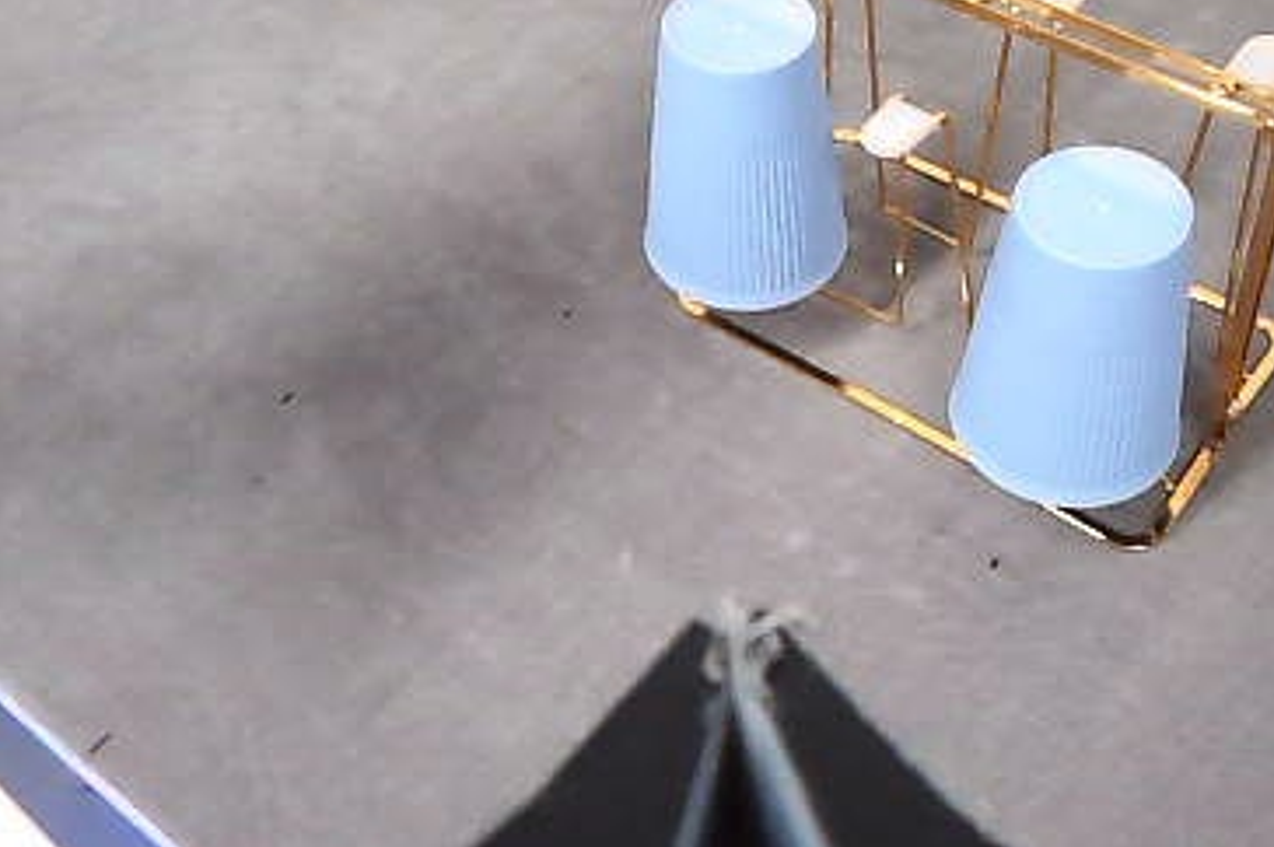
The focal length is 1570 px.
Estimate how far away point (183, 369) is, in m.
0.662
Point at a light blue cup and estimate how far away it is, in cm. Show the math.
Position in the image: (747, 197)
Edges: (652, 145), (831, 145)
Size in the image = 831 - 652 = 179 px
Physical size ≈ 6.3 cm
Depth = focal length * physical size / size in the image = 1570 * 6.3 / 179 = 55.3 cm
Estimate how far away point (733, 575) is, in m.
0.583
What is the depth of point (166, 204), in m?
0.722
